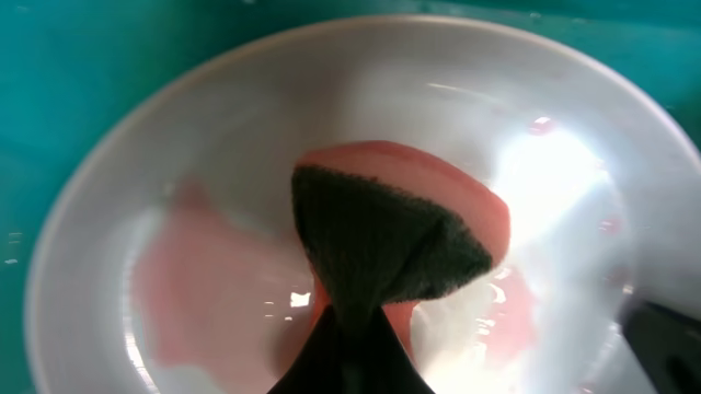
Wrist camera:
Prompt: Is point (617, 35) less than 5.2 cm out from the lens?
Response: No

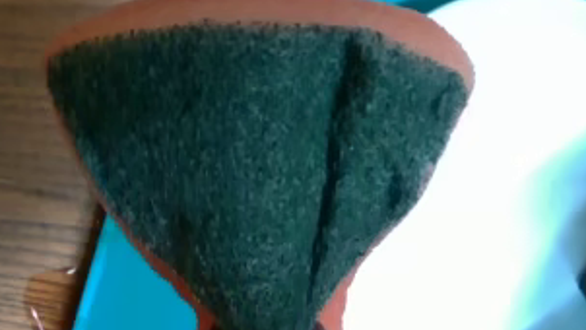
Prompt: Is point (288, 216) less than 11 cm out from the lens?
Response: Yes

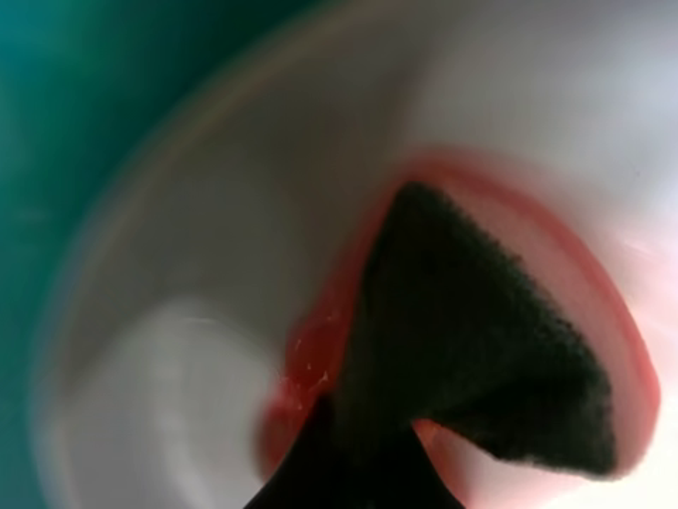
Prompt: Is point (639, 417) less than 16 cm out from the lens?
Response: Yes

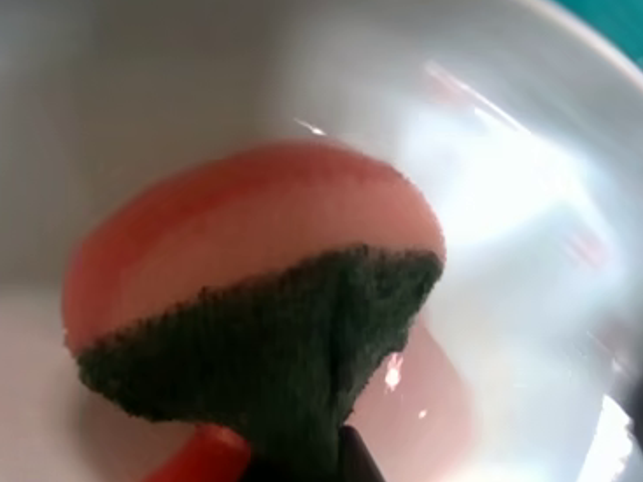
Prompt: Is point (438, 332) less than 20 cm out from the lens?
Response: Yes

